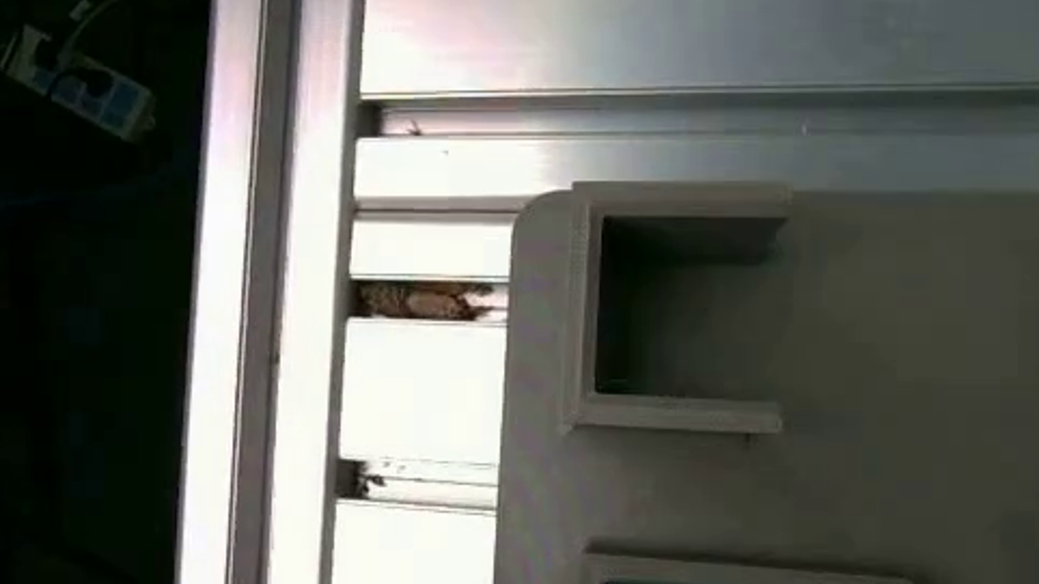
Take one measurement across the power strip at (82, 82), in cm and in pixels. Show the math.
True size: about 6.6 cm
Opposite edges: (68, 108), (95, 61)
Apparent size = sqrt((95 - 68)^2 + (108 - 61)^2) = 54 px
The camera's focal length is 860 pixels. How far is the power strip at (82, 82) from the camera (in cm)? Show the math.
Depth = focal length * true size / apparent size = 860 * 6.6 / 54 = 105.1 cm
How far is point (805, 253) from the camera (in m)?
0.16
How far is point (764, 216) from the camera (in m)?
0.13
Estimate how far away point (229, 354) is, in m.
0.19
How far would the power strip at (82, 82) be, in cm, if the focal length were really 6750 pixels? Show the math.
Depth = focal length * true size / apparent size = 6750 * 6.6 / 54 = 825.0 cm
